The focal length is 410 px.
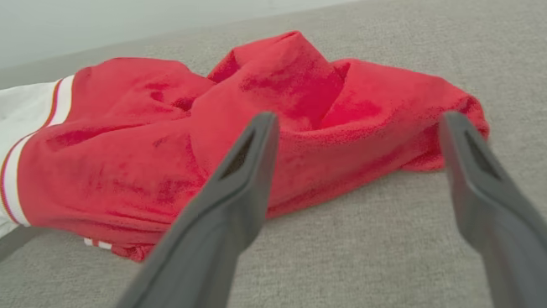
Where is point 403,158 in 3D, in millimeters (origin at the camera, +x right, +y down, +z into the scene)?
(73, 3, 226)

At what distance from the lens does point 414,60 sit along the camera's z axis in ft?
1.010

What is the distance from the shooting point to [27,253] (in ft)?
0.950

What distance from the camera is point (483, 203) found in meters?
0.074

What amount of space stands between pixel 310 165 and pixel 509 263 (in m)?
0.149

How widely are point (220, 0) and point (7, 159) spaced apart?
1.387ft

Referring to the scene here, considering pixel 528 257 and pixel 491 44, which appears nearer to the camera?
pixel 528 257

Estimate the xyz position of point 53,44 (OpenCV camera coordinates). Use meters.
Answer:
(-0.349, -0.179, 0.712)

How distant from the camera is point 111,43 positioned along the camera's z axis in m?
0.695

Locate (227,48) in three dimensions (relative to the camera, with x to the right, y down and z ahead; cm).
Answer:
(-4.5, -10.5, 41.2)

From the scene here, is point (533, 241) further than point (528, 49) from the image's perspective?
No

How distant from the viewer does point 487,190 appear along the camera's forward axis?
0.246 feet

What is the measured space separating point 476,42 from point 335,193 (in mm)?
185

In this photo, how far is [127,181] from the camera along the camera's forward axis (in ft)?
0.793

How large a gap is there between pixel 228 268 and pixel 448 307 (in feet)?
0.490

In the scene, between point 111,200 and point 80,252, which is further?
point 80,252

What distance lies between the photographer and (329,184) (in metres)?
0.227

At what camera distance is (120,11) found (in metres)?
0.654

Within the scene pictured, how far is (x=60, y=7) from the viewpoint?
26.07 inches

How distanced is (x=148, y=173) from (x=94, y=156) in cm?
3.3

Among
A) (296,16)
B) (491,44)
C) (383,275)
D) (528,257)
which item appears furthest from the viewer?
(296,16)

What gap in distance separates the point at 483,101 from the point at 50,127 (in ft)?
0.891

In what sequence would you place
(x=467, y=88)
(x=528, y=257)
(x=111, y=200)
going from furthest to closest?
1. (x=467, y=88)
2. (x=111, y=200)
3. (x=528, y=257)
